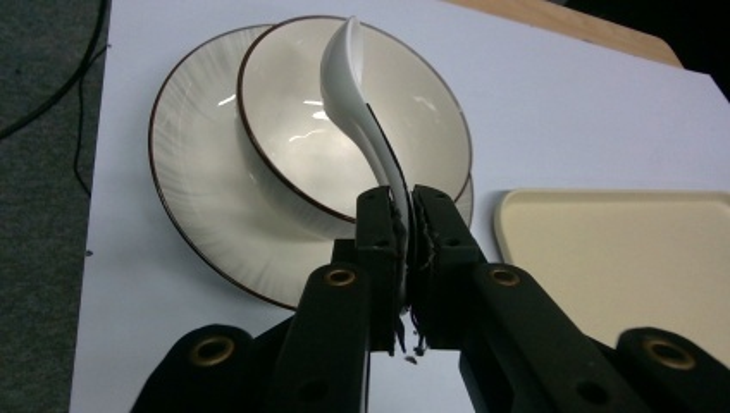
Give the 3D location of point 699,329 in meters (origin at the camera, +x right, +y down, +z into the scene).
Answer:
(0.283, 0.104, 0.314)

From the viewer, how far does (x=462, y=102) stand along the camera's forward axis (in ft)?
1.039

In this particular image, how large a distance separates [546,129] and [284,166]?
0.262 metres

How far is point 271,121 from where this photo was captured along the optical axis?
196 mm

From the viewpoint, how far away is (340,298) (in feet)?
0.220

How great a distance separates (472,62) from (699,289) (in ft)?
0.963

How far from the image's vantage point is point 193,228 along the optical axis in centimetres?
16.6

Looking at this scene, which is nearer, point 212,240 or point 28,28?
point 212,240

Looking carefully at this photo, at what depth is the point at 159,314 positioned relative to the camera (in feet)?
0.551

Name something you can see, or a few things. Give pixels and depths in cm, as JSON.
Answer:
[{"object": "white spoon", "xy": [358, 95], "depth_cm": 11.2}, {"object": "white bowl", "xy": [284, 147], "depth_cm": 21.2}, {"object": "matching saucer", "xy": [193, 207], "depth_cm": 17.6}]

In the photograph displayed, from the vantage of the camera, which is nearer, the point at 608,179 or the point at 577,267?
the point at 577,267

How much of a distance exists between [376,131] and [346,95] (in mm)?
16

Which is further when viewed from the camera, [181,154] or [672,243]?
[672,243]

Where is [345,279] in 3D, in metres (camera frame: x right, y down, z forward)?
(-0.004, 0.015, 0.075)

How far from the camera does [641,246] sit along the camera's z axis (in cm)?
32.8

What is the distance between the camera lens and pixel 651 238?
34.0 centimetres

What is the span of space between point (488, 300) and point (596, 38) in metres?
0.610

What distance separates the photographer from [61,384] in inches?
24.08
